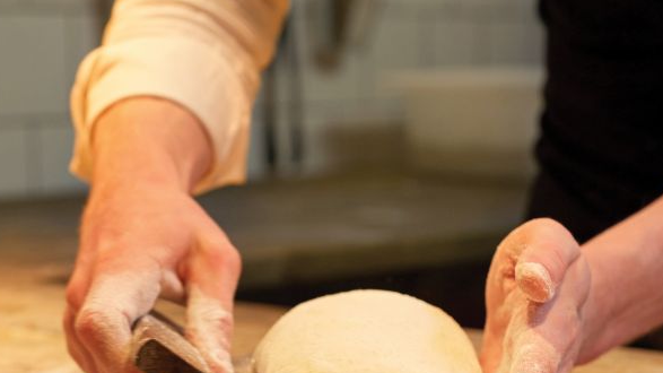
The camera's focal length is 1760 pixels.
### Give the depth of the white container relative to the camera. (Unit: m) A rough figure will do. Just the number.
2.0

